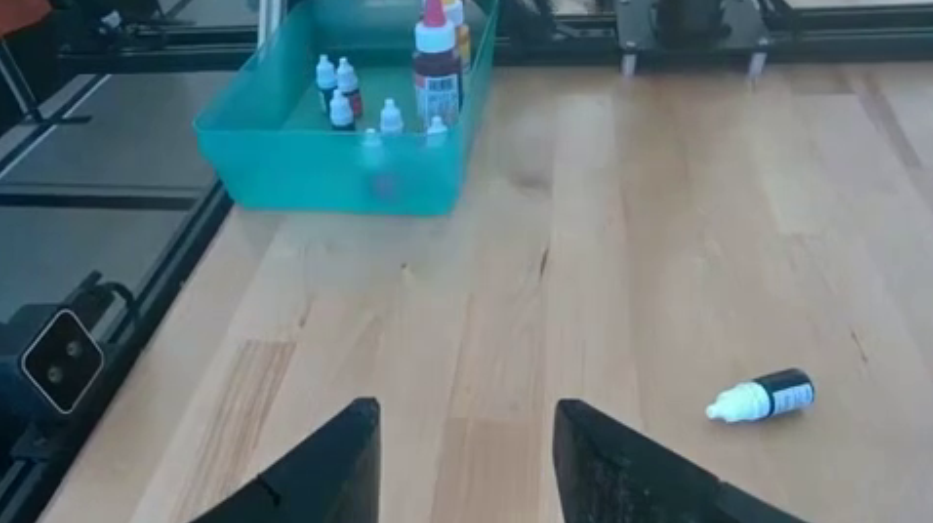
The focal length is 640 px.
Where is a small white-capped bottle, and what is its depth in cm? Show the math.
Location: (777, 393)
Endpoints: (708, 411), (812, 385)
Span in the image = √((812 - 708)² + (411 - 385)²) = 107 px
True span ≈ 4.9 cm
Depth = focal length × true span / span in the image = 640 × 4.9 / 107 = 29.3 cm
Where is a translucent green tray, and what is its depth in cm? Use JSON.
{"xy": [291, 164], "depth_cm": 43.0}
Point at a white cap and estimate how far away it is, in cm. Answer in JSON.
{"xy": [391, 118], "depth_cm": 46.6}
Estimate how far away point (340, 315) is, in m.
0.381
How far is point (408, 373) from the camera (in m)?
0.343
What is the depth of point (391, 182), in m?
0.427
